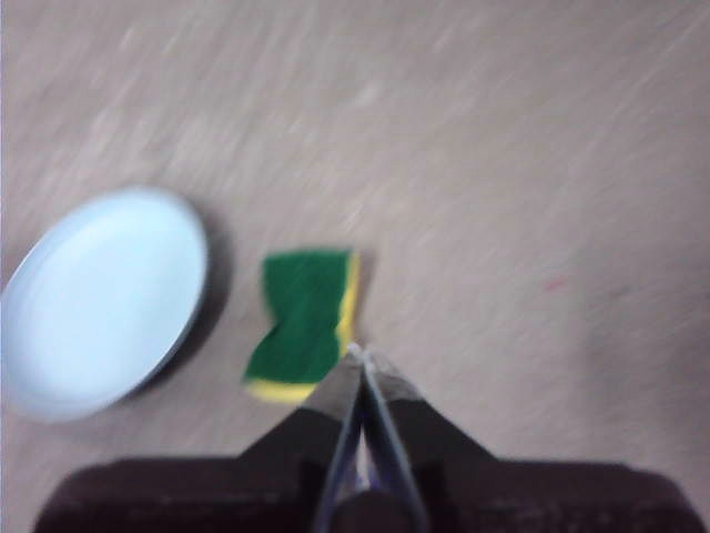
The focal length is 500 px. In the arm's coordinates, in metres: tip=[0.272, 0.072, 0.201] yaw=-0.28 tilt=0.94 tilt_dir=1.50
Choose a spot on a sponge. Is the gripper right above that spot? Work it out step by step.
Sponge: at (308, 283)
Where the gripper would land: (449, 473)
Offset right in the image ≈ -0.082 m
Offset up in the image ≈ 0.117 m
Image right, in the arm's axes = (cos(yaw), sin(yaw)) = (cos(-0.28), sin(-0.28)) = (0.961, -0.276)
Image up, in the arm's axes = (-sin(yaw), cos(yaw)) = (0.276, 0.961)
Move = offset right * image right + offset up * image up = -0.082 * (0.961, -0.276) + 0.117 * (0.276, 0.961) = (-0.047, 0.135) m
Goal = tip + move = (0.272, 0.072) + (-0.047, 0.135) = (0.225, 0.207) m
Length of the move = sqrt((-0.047)^2 + 0.135^2) = 0.143 m
Lined up (within 0.02 m)? 0.143 >= 0.02, so no
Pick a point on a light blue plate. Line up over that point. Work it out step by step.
Light blue plate: at (102, 299)
Where the gripper would land: (449, 473)
Offset right in the image ≈ -0.280 m
Offset up in the image ≈ 0.145 m
Image right, in the arm's axes = (cos(yaw), sin(yaw)) = (cos(-0.28), sin(-0.28)) = (0.961, -0.276)
Image up, in the arm's axes = (-sin(yaw), cos(yaw)) = (0.276, 0.961)
Move = offset right * image right + offset up * image up = -0.280 * (0.961, -0.276) + 0.145 * (0.276, 0.961) = (-0.229, 0.217) m
Goal = tip + move = (0.272, 0.072) + (-0.229, 0.217) = (0.043, 0.289) m
Length of the move = sqrt((-0.229)^2 + 0.217^2) = 0.315 m
Lined up before the move (within 0.02 m)? 0.315 >= 0.02, so no
